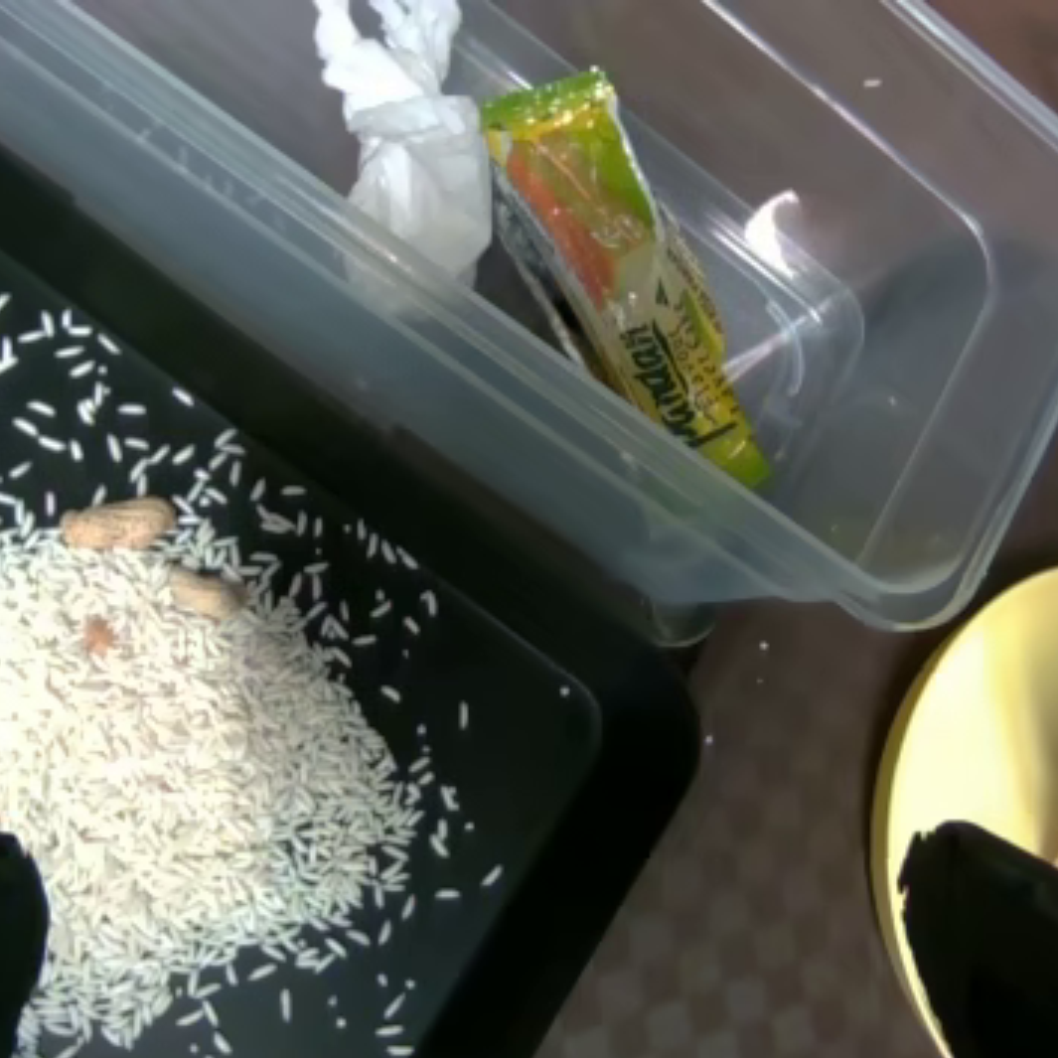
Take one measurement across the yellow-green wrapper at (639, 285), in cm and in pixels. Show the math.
Real size ~ 4.0 cm
Edges: (573, 317), (694, 260)
Size in pixels = sqrt((694 - 573)**2 + (317 - 260)**2) = 134 px
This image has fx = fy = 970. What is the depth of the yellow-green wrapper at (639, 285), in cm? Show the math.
Depth = focal length * real size / size in pixels = 970 * 4.0 / 134 = 29.0 cm
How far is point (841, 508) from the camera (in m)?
0.245
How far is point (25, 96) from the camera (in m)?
0.206
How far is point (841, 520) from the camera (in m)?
0.237
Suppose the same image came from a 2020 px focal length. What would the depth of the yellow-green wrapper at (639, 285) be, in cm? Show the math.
Depth = focal length * real size / size in pixels = 2020 * 4.0 / 134 = 60.3 cm
